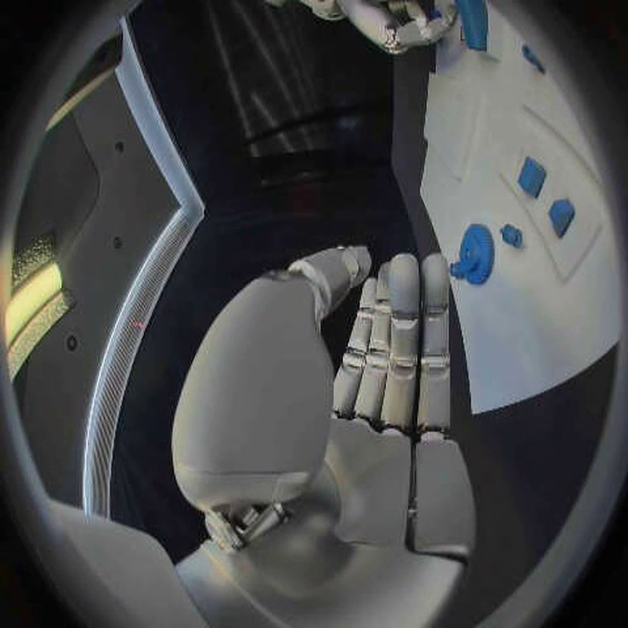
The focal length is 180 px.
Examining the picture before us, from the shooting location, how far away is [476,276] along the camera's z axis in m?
0.158

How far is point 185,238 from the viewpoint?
133.5 cm

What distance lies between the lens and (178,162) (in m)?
1.378

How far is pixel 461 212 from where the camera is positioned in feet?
0.619

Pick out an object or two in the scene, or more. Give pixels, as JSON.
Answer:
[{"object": "board", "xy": [523, 313]}]

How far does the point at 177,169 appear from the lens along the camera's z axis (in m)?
1.371

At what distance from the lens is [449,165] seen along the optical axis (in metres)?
0.195

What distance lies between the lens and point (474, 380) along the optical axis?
169 mm
